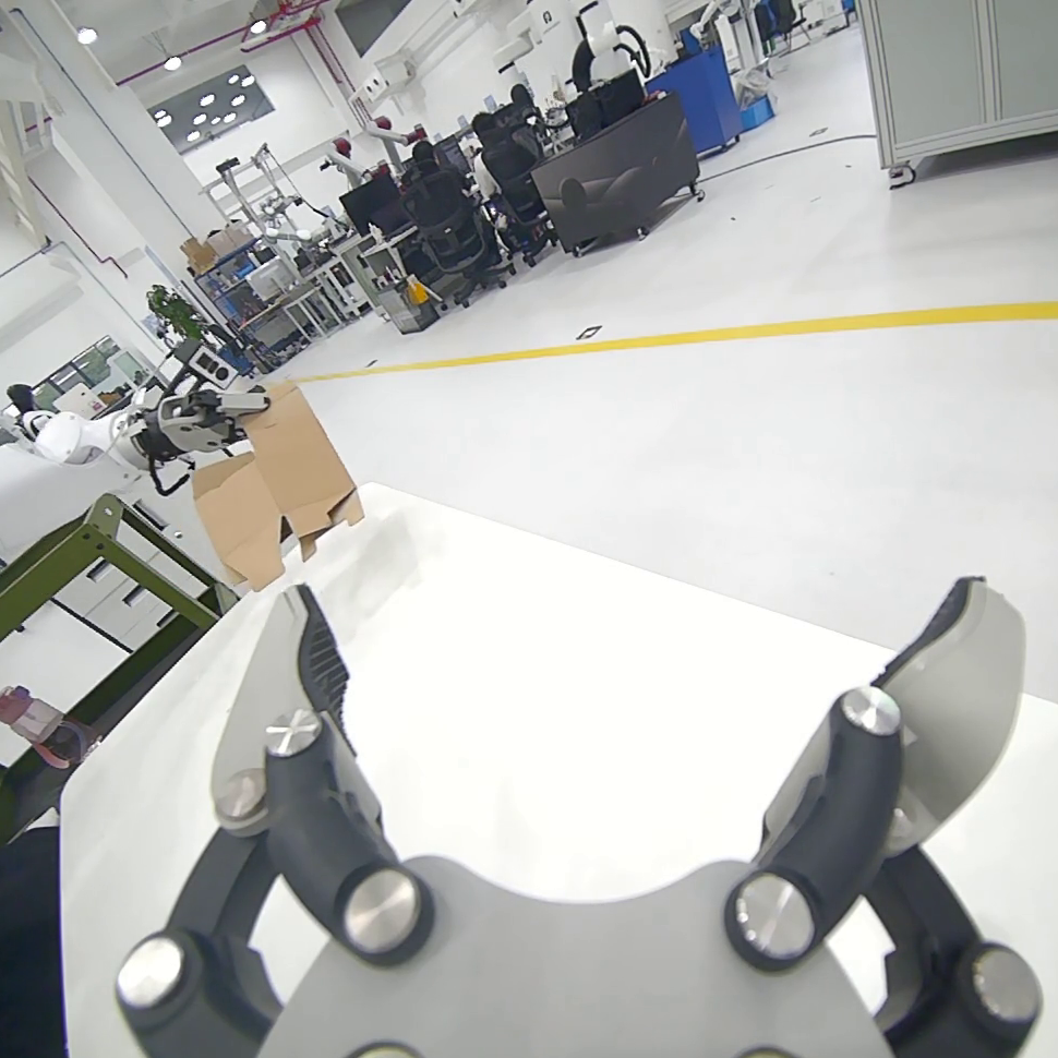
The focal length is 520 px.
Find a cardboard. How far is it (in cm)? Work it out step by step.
Pixel: (295, 478)
Opposite edges: (204, 526), (333, 448)
Size in the image = √((333 − 204)² + (526 − 448)²) = 151 px
Physical size ≈ 16.8 cm
Depth = focal length × physical size / size in the image = 520 × 16.8 / 151 = 57.9 cm
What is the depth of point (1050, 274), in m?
1.479
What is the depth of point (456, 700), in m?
0.438
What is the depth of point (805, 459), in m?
1.390
